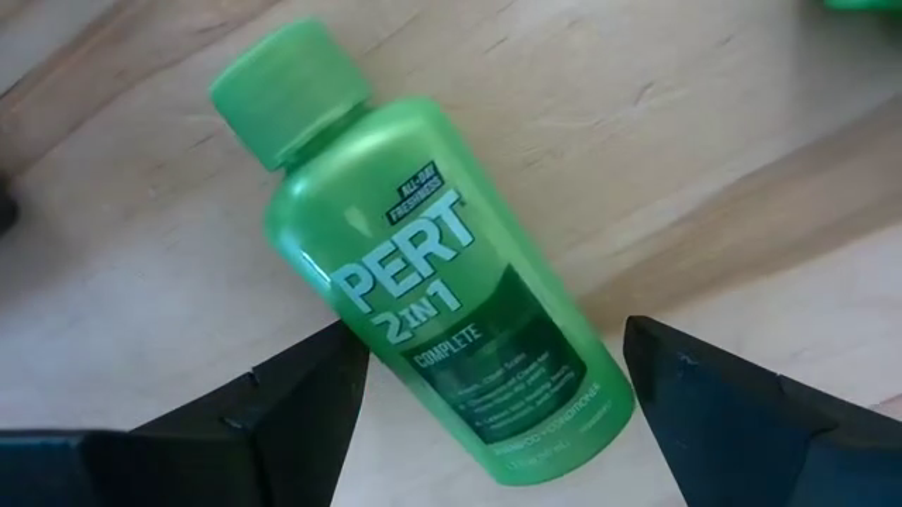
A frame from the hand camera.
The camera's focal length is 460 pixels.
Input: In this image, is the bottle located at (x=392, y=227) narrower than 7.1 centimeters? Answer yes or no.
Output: Yes
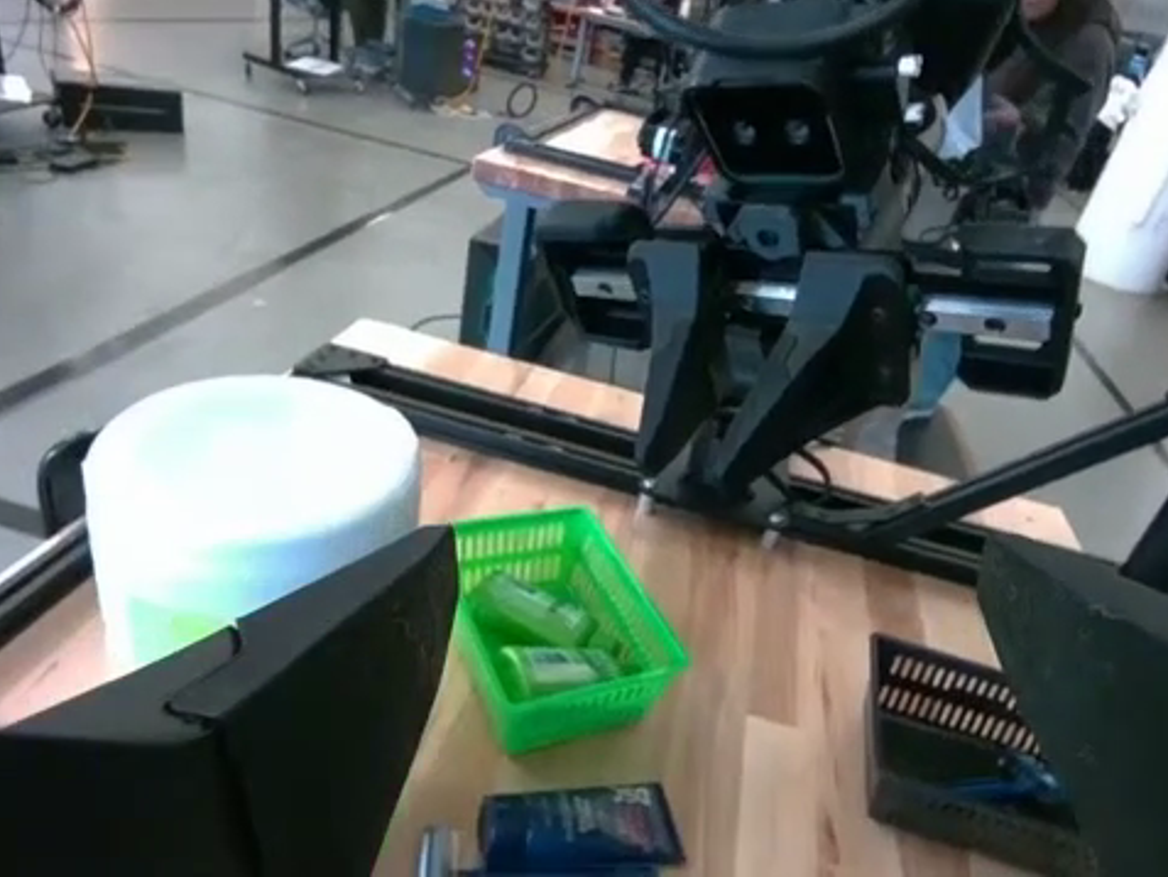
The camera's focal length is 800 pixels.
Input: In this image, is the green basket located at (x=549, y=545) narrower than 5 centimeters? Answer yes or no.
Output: No
